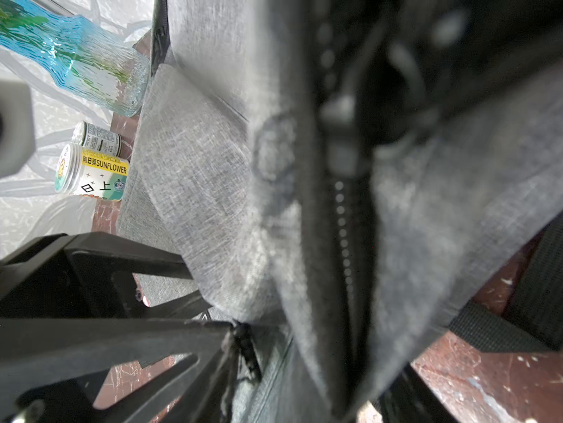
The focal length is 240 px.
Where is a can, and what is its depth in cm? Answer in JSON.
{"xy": [92, 173], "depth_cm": 40.8}
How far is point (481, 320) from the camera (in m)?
0.130
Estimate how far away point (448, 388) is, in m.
0.141
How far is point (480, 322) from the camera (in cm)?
13.1
